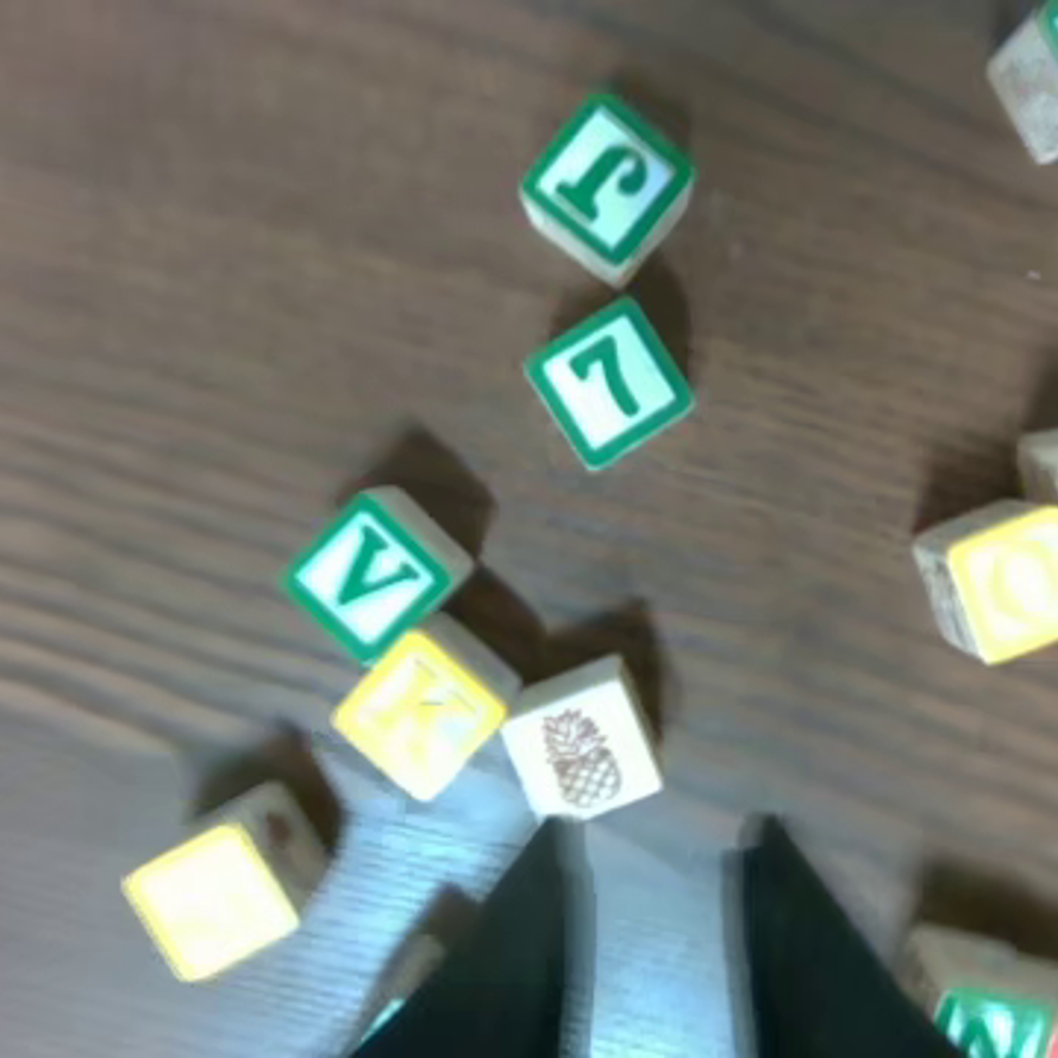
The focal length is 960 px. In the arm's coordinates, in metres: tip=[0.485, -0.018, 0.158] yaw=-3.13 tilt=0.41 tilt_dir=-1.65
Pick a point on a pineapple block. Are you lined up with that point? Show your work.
Pineapple block: at (577, 736)
Going straight down, the gripper lands at: (619, 631)
Offset right in the image ≈ -0.010 m
Offset up in the image ≈ -0.021 m
Image right, in the arm's axes = (cos(yaw), sin(yaw)) = (cos(-3.13), sin(-3.13)) = (-1.000, -0.012)
Image up, in the arm's axes = (-sin(yaw), cos(yaw)) = (0.012, -1.000)
Move = offset right × image right + offset up × image up = -0.010 × (-1.000, -0.012) + (-0.021) × (0.012, -1.000) = (0.010, 0.021) m
New position = tip + move = (0.485, -0.018) + (0.010, 0.021) = (0.495, 0.003) m
Distance to move = √(0.010² + 0.021²) = 0.023 m
Lined up (within 0.02 m)? 0.023 ≥ 0.02, so no
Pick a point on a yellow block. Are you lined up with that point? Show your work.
Yellow block: at (1015, 562)
Going straight down, the gripper lands at: (619, 631)
Offset right in the image ≈ 0.092 m
Offset up in the image ≈ 0.021 m
Image right, in the arm's axes = (cos(yaw), sin(yaw)) = (cos(-3.13), sin(-3.13)) = (-1.000, -0.012)
Image up, in the arm's axes = (-sin(yaw), cos(yaw)) = (0.012, -1.000)
Move = offset right × image right + offset up × image up = 0.092 × (-1.000, -0.012) + 0.021 × (0.012, -1.000) = (-0.092, -0.022) m
New position = tip + move = (0.485, -0.018) + (-0.092, -0.022) = (0.393, -0.040) m
Distance to move = √((-0.092)² + (-0.022)²) = 0.095 m
Lined up (within 0.02 m)? 0.095 ≥ 0.02, so no
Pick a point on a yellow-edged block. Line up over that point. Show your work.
Yellow-edged block: at (427, 703)
Going straight down, the gripper lands at: (619, 631)
Offset right in the image ≈ -0.045 m
Offset up in the image ≈ -0.013 m
Image right, in the arm's axes = (cos(yaw), sin(yaw)) = (cos(-3.13), sin(-3.13)) = (-1.000, -0.012)
Image up, in the arm's axes = (-sin(yaw), cos(yaw)) = (0.012, -1.000)
Move = offset right × image right + offset up × image up = -0.045 × (-1.000, -0.012) + (-0.013) × (0.012, -1.000) = (0.045, 0.014) m
New position = tip + move = (0.485, -0.018) + (0.045, 0.014) = (0.530, -0.004) m
Distance to move = √(0.045² + 0.014²) = 0.047 m
Lined up before the move (within 0.02 m)? 0.047 ≥ 0.02, so no
